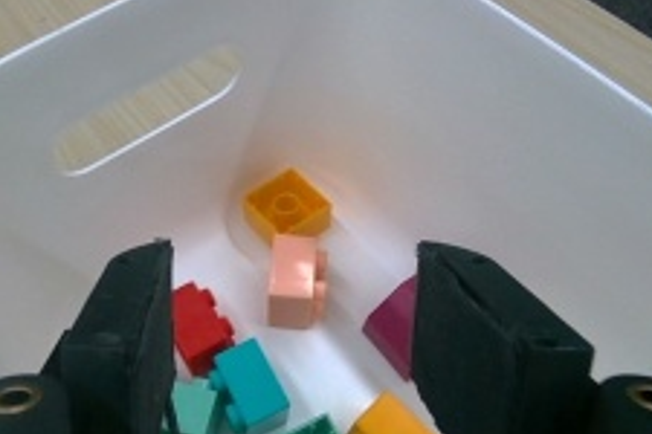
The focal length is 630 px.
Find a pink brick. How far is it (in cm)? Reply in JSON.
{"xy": [294, 282], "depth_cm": 27.4}
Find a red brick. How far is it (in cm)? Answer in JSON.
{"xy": [201, 328], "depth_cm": 26.0}
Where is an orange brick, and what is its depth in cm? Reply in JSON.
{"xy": [288, 206], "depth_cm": 31.3}
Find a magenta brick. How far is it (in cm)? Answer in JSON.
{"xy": [395, 322], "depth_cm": 27.2}
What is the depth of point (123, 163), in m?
0.251
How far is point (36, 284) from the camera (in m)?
0.249
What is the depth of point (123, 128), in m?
0.367
